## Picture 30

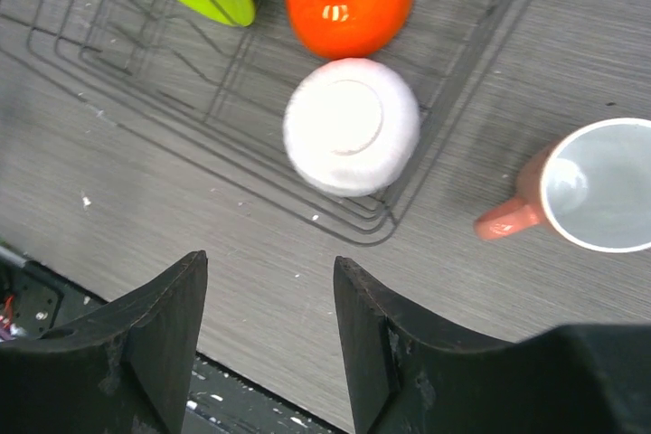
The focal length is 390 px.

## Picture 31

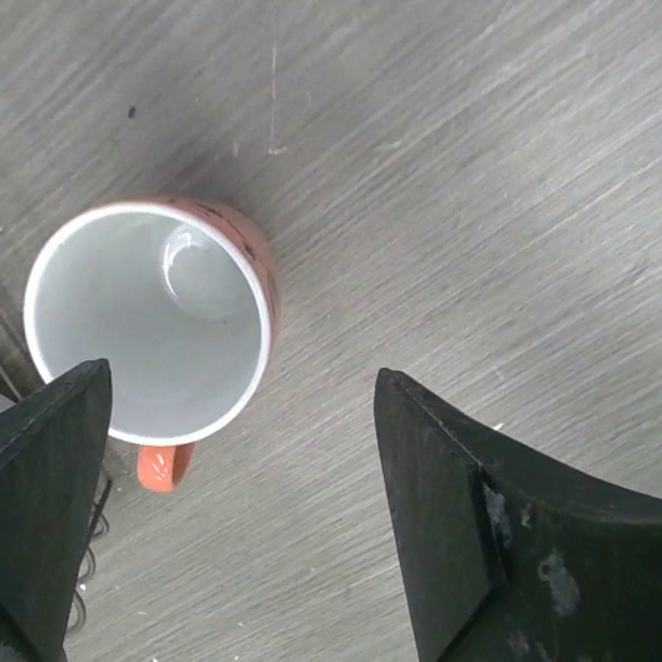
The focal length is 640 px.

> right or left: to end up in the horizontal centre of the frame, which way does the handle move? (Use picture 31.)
right
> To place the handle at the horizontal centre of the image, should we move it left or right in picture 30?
left
